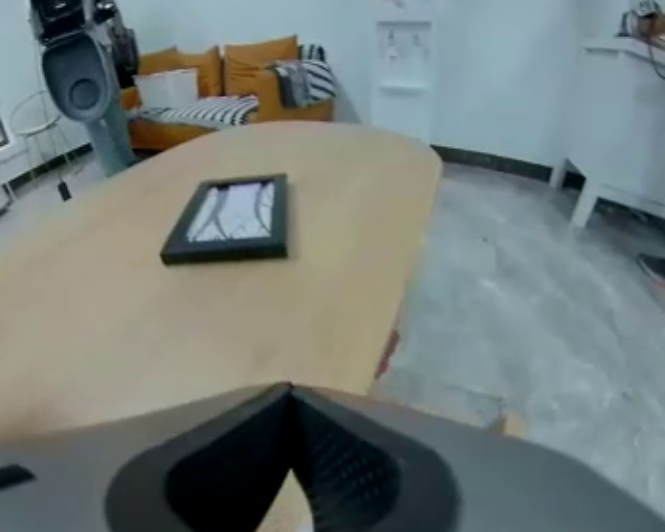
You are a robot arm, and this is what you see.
In this image, the surface at [550, 340] is behind the surface at [361, 372] by roughly 52.7 cm.
Between the surface at [251, 99] and the surface at [180, 390], the one closer to the camera is the surface at [180, 390].
Between the surface at [137, 230] and the surface at [550, 340], the distance is 92.7 cm.
